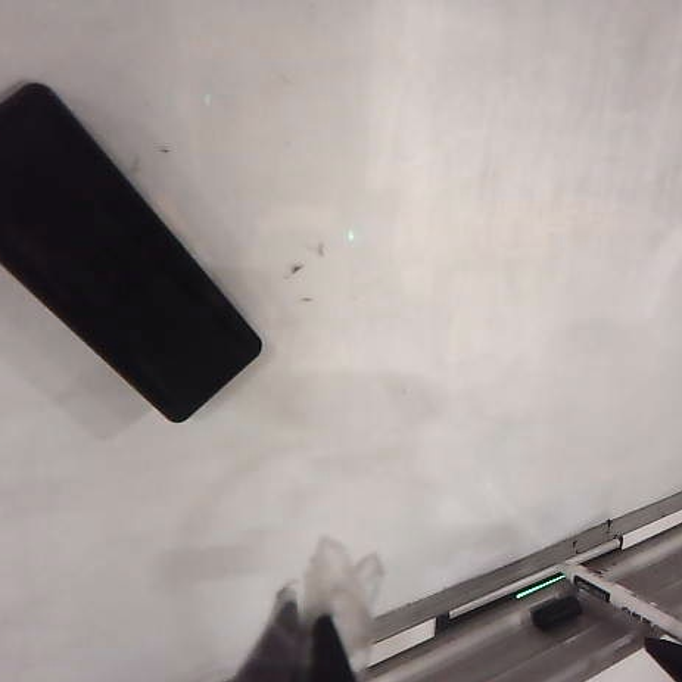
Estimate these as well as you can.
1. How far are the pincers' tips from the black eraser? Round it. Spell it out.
Seventeen inches.
